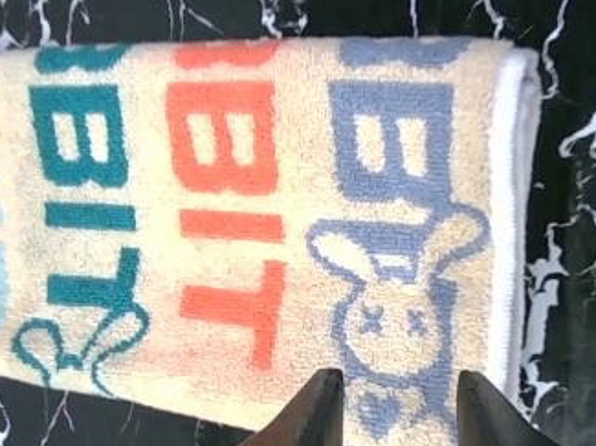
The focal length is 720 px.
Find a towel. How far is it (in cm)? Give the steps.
Location: (176, 228)
Endpoints: (202, 43), (202, 417)
Apparent size = 417 - 43 = 374 px
Physical size ≈ 12.2 cm
Distance from the camera = focal length · physical size / apparent size = 720 · 12.2 / 374 = 23.5 cm
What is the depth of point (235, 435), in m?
0.277
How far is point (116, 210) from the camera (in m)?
0.250
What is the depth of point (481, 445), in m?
0.107
